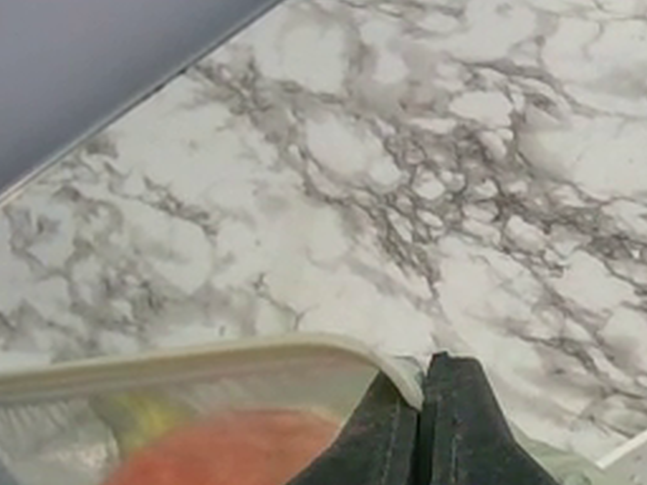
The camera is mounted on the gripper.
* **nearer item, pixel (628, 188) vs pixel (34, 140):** Pixel (628, 188).
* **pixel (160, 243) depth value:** 81.0 cm.
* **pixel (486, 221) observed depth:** 74.3 cm.
